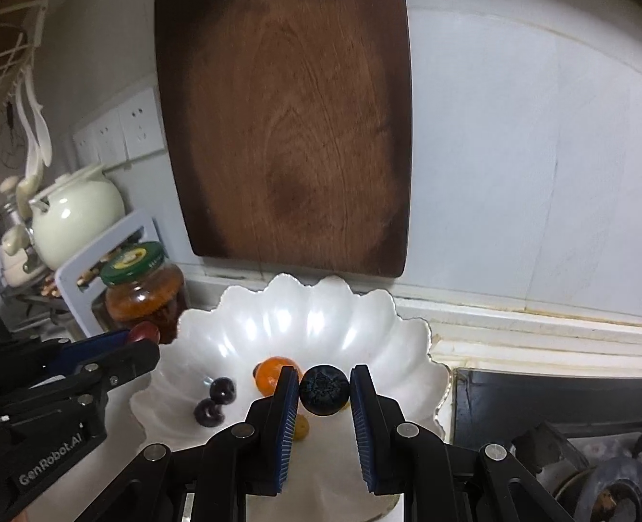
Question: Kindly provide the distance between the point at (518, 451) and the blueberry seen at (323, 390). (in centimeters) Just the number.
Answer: 19.9

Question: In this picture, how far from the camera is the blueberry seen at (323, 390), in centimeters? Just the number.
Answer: 11.8

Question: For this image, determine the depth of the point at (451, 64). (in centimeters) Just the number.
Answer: 20.1

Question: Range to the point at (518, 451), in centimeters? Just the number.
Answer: 16.7

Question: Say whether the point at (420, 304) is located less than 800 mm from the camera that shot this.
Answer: yep

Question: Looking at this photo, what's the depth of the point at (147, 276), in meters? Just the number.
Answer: 0.273

